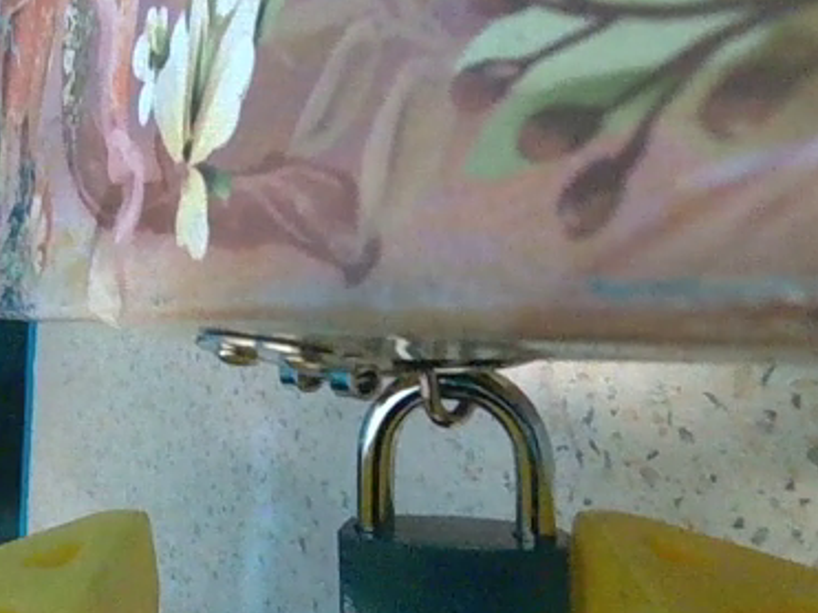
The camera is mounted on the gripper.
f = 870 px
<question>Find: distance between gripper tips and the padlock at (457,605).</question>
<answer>1.2 cm</answer>
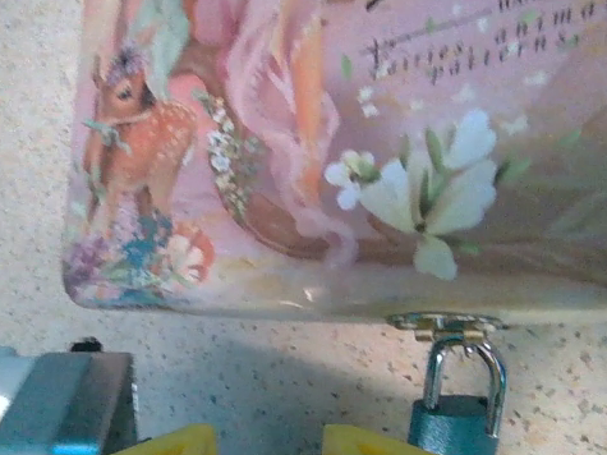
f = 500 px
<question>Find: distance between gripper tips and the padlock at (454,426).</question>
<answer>5.9 cm</answer>
